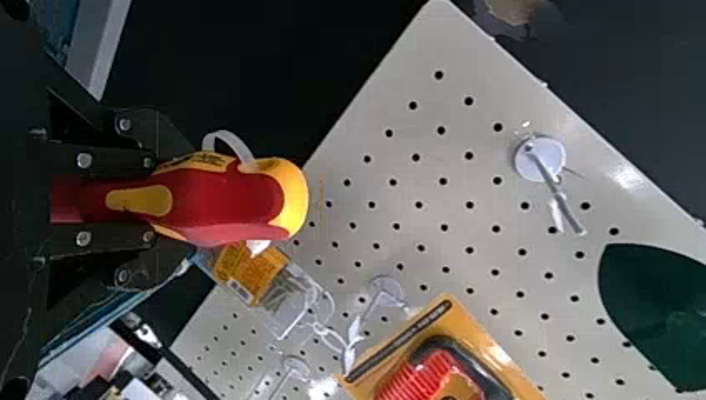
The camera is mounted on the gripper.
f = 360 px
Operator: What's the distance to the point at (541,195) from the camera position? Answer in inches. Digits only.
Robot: 10.7
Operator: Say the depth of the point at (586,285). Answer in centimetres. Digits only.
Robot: 28.7
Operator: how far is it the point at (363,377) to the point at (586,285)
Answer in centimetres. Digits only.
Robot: 19.3
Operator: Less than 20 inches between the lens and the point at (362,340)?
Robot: Yes
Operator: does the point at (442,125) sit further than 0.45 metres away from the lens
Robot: No
